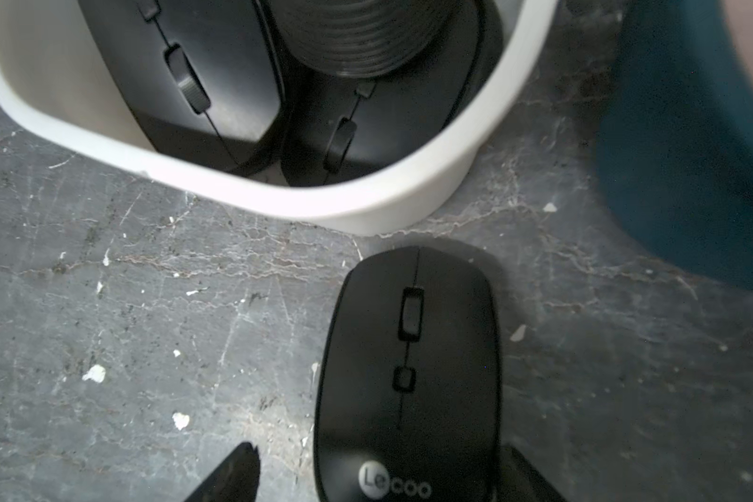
[request] How much should the end effector move right or left, up or down, and forward or back to get to the loose black mouse at (409,387) in cm? Answer in JSON. Use signs: + is right and up and forward.
[reply] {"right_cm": 0.8, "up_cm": 1.9, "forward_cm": 0.8}
[request] lateral/vertical alignment correction for the white box at (286,206)
I need it in cm. Answer in JSON. Count right and up as positive.
[reply] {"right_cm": -2.0, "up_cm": 7.1}
[request] Tell me the distance from the viewpoint to the white box at (286,206). I need it in cm. Answer in JSON.
[reply] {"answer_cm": 6.5}
